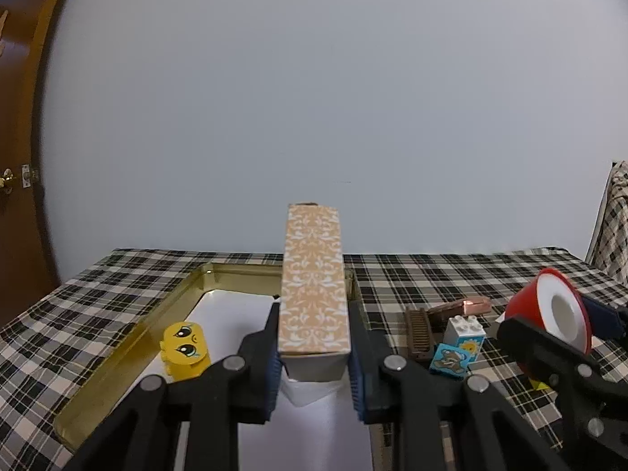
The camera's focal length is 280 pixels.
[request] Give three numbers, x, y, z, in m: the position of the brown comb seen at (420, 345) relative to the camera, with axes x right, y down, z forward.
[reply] (0.102, 0.099, 0.237)
